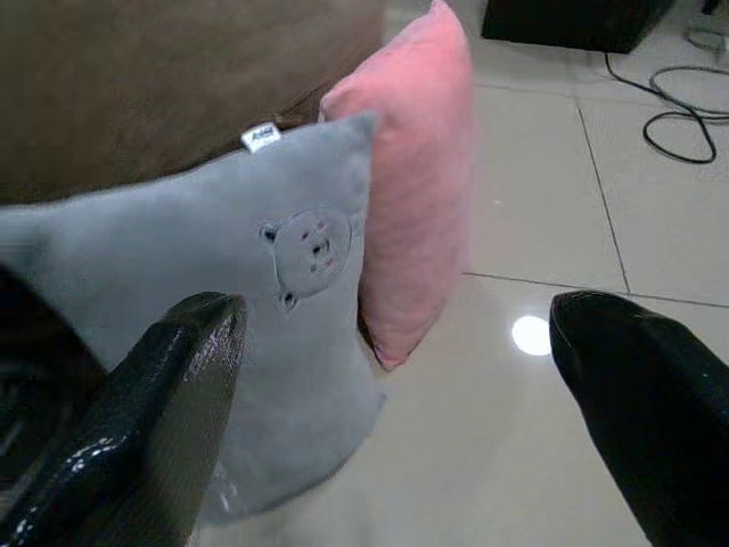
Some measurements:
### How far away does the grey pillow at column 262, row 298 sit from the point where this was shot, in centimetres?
31.9 cm

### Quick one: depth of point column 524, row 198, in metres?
0.834 m

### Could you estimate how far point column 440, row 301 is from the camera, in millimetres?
598 mm

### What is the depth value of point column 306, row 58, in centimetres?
41.5 cm

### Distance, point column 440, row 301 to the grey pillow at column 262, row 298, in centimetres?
32.7 cm

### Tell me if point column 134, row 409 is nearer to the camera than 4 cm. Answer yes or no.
no

